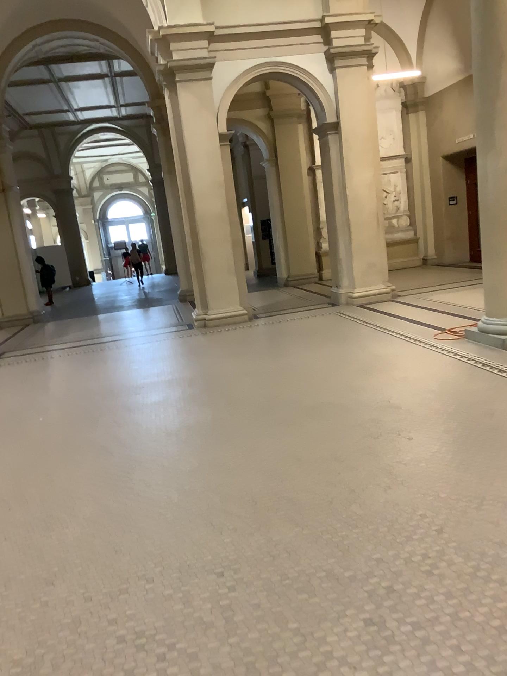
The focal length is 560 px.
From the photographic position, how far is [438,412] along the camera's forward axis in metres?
4.24

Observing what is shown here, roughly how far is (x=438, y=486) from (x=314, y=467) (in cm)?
77

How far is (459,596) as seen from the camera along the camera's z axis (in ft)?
7.32

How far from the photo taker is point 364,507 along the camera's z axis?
2.98 m

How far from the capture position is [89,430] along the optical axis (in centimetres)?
469

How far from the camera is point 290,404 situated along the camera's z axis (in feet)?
15.8

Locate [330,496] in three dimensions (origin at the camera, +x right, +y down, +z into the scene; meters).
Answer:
(0.43, 0.92, 3.13)

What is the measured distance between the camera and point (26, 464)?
13.6 ft

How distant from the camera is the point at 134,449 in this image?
13.8 ft

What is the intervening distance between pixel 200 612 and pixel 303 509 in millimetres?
887

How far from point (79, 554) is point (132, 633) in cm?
75

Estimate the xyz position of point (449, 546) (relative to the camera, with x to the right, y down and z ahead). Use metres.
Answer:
(0.89, 0.98, 2.56)

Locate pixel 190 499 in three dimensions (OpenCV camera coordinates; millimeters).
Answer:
(-365, 988, 3299)

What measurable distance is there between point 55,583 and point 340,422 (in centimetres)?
231

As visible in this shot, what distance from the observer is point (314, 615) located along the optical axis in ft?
7.25

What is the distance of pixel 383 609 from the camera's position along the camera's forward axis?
86.6 inches

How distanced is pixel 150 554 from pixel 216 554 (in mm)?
338
